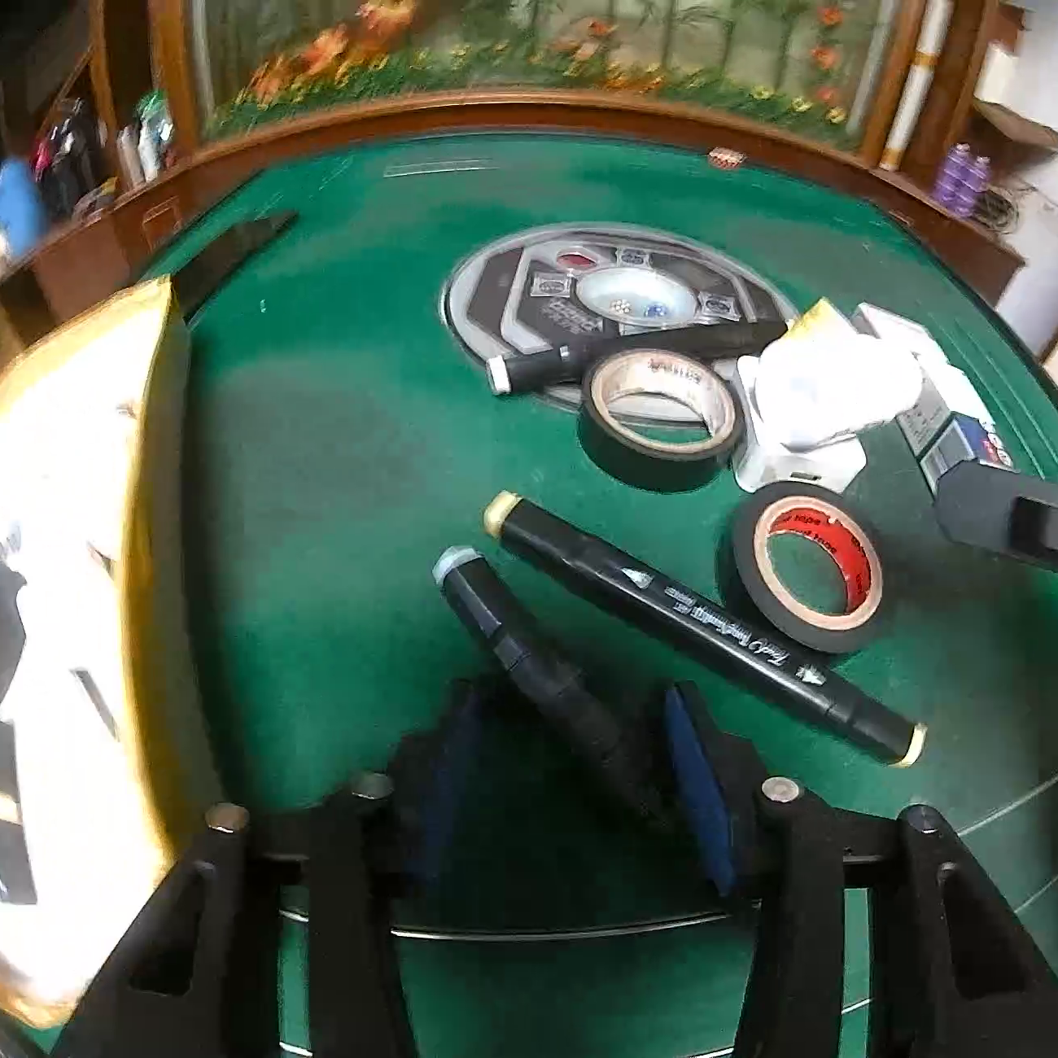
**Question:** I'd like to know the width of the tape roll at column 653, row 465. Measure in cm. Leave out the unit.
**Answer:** 5.5

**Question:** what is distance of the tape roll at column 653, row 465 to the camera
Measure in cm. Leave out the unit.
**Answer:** 15.5

